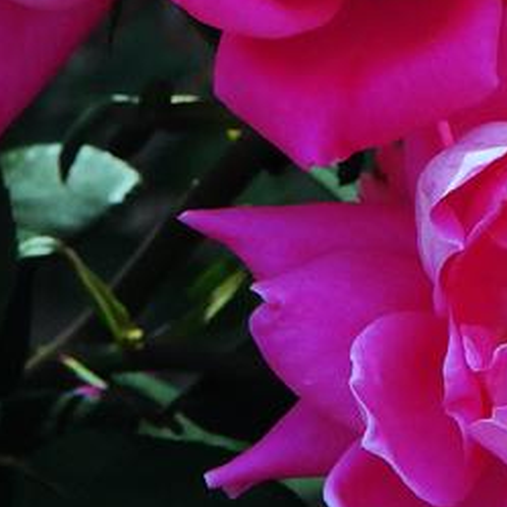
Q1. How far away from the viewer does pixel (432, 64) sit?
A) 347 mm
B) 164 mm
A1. A

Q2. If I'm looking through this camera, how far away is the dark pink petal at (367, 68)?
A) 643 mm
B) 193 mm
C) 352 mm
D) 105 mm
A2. C

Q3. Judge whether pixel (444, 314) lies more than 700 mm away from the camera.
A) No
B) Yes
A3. A

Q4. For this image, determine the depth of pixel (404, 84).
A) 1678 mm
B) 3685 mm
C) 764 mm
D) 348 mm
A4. D

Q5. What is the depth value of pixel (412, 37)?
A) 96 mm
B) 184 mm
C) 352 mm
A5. C

